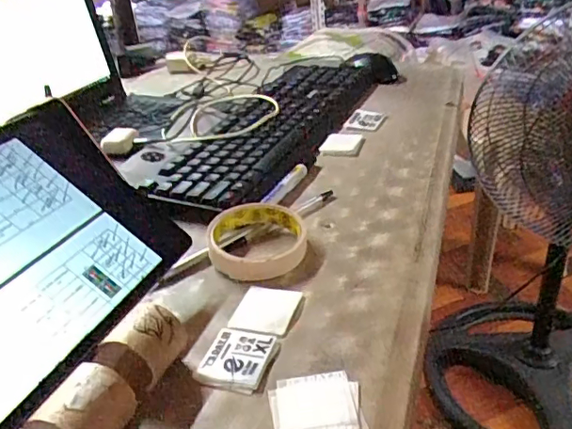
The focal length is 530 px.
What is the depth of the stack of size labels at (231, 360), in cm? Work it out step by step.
Edges: (194, 377), (278, 339)
Real span ≈ 6.2 cm
Span in pixels = √((278 - 194)² + (377 - 339)²) = 92 px
Depth = focal length · real span / span in pixels = 530 · 6.2 / 92 = 35.7 cm
